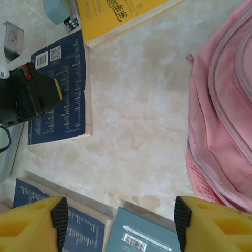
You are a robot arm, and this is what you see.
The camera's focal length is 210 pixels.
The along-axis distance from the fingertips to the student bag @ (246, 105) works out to 11.3 centimeters.
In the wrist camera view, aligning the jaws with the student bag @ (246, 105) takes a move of 11.8 centimeters to the right and 0.8 centimeters up.
